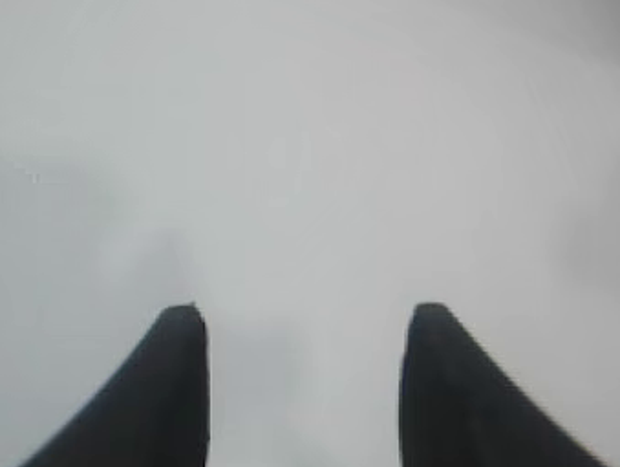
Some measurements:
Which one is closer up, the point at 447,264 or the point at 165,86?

The point at 447,264

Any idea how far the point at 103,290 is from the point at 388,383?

Roughly 13.1 centimetres

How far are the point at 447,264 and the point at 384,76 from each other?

Roughly 10.9 centimetres

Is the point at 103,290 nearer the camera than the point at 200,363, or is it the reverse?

The point at 200,363

